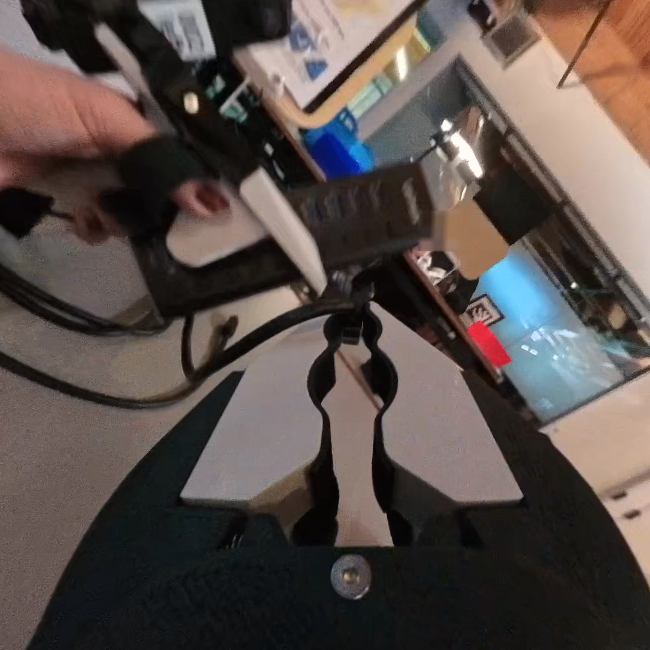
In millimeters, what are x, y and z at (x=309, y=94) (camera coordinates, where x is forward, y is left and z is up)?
(464, 18, 298)

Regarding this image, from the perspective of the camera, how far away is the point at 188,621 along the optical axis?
46 mm

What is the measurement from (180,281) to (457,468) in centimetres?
16.0

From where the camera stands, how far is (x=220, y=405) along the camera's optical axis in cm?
8.7

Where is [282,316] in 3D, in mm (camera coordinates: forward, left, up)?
(126, 14, 3)

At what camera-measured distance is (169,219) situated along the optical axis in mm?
178

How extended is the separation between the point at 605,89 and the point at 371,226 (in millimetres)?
4347

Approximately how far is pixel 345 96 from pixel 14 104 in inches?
17.04

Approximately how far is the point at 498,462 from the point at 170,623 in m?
0.061

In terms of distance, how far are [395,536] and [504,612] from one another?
13.18 inches

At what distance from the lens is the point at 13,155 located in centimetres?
15.9

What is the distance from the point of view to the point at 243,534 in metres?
0.061

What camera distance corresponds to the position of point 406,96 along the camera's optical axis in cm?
370.0

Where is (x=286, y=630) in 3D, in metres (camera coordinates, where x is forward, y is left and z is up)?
(0.044, 0.005, -0.040)

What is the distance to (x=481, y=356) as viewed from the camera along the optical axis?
1.578 metres

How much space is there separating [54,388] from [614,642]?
0.217 m

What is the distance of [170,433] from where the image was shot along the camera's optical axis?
0.080m

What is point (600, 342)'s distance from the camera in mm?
3330
